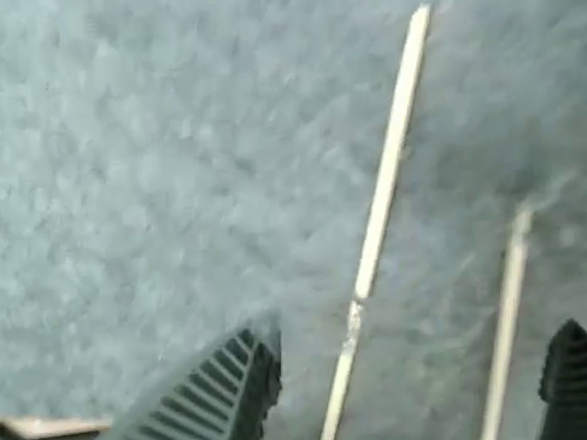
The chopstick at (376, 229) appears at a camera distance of 19.9 centimeters.
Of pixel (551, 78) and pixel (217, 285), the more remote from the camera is pixel (217, 285).
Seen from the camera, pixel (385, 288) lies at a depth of 21.4 centimeters.
